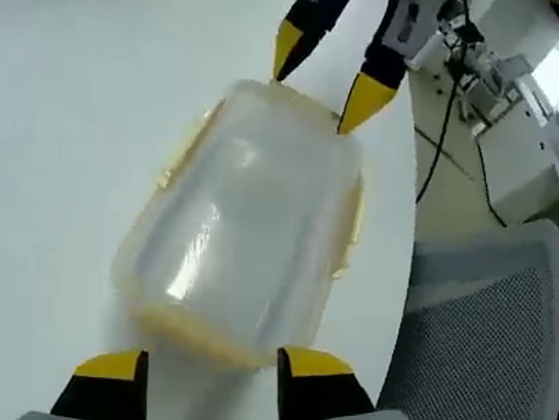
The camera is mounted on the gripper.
camera proximity the point at [111, 90] vs the point at [341, 44] - The point at [111, 90]
measured distance the point at [421, 282] to the point at [394, 386] - 0.11 metres
depth margin the point at [421, 282] over the point at [61, 205] - 0.11 metres
closer one (the point at [133, 202], the point at [394, 386]) - The point at [133, 202]
the point at [304, 76] camera distance - 0.34 metres
Euclidean distance the point at [61, 205] to the point at [304, 76] - 0.31 metres
